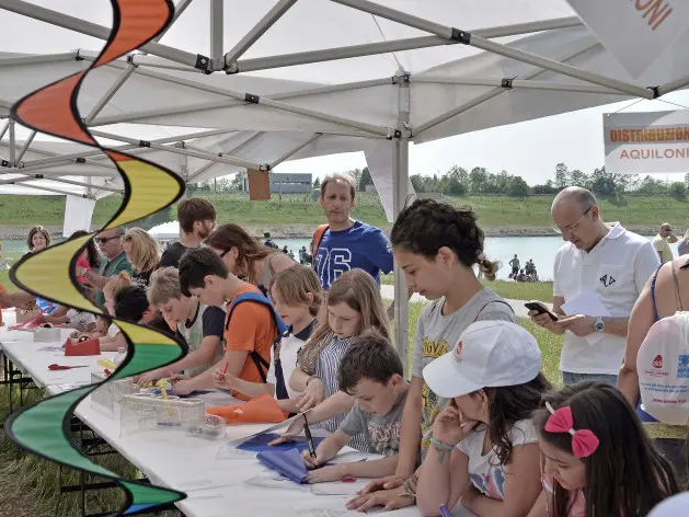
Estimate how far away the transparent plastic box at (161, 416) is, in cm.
279.1
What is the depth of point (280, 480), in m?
2.150
